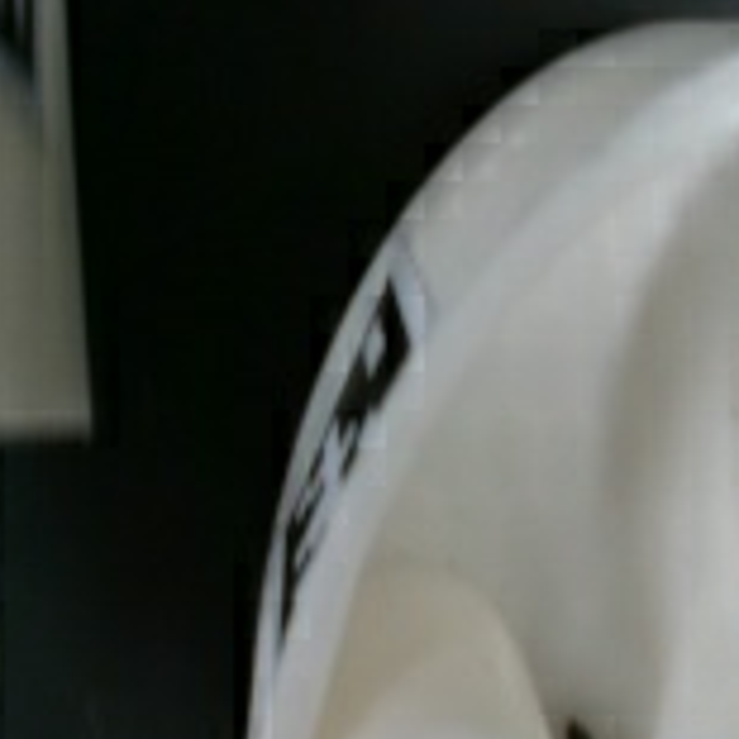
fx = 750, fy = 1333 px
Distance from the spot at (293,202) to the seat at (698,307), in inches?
2.3
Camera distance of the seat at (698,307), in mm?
107
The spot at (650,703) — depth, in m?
0.113
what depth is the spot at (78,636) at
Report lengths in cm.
9.4
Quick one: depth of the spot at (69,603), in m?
0.093
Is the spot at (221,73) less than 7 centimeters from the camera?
nope
